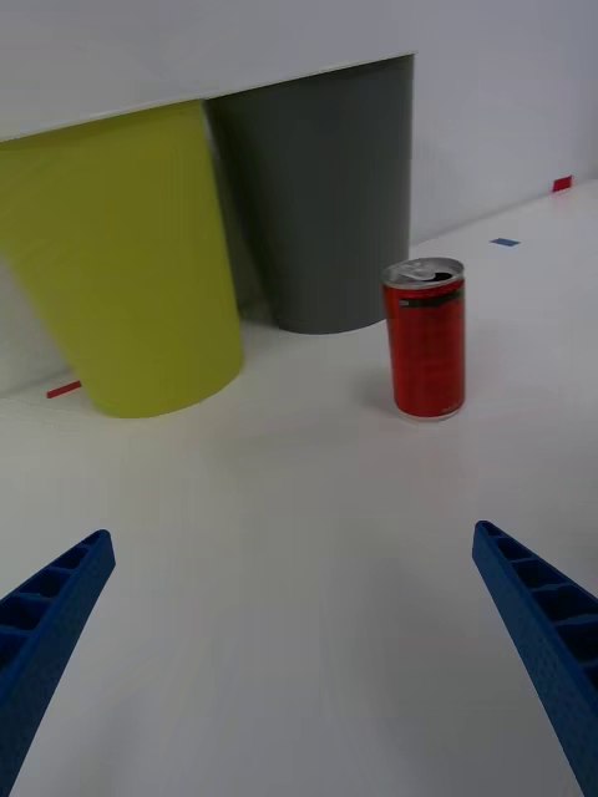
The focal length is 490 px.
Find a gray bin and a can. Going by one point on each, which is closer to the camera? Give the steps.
Gray bin: at (320, 189), depth ~ 42.2 cm
Can: at (424, 308), depth ~ 30.5 cm
Depths: 30.5 < 42.2
Closer to the camera: can
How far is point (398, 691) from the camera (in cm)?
20.0
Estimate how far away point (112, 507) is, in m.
0.338
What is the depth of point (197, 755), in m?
0.193
